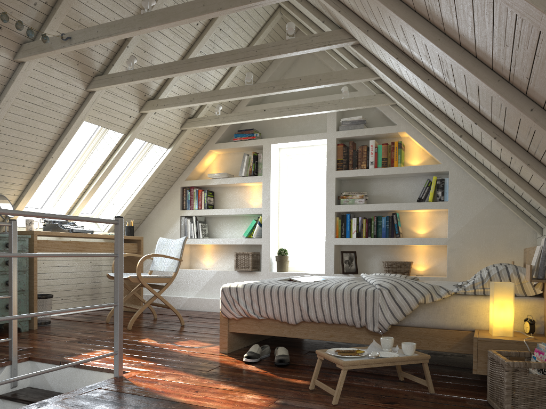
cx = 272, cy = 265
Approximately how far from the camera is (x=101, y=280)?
17.0 ft

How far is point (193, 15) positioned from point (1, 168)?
7.00ft

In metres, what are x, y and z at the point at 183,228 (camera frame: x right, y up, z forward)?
(-1.01, 0.42, 5.33)

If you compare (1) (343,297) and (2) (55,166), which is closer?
(1) (343,297)

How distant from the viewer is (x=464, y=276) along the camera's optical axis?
161 inches

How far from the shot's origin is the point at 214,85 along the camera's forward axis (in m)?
4.51

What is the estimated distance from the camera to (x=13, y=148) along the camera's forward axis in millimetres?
3558

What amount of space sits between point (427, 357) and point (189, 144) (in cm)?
367

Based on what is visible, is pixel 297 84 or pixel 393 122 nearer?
pixel 297 84

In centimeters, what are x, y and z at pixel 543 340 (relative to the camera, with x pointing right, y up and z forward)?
(121, -34, 211)

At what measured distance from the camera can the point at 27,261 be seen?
3729 millimetres

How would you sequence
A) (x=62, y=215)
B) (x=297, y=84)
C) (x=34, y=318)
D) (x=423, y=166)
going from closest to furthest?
(x=62, y=215) → (x=297, y=84) → (x=34, y=318) → (x=423, y=166)

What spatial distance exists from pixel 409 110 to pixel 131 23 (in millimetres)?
1848

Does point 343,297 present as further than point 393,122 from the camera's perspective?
No

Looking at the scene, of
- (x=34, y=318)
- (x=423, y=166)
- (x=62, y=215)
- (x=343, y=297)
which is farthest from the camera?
(x=423, y=166)

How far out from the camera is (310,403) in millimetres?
2025

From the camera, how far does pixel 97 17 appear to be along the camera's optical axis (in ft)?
10.5

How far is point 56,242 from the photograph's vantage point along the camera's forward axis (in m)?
4.04

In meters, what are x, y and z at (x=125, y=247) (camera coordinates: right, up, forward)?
(-1.52, 0.18, 4.80)

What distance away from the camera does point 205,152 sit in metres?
5.18

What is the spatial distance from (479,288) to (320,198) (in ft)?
9.09

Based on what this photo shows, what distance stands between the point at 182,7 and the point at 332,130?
234 centimetres

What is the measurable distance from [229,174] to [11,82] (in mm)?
2352
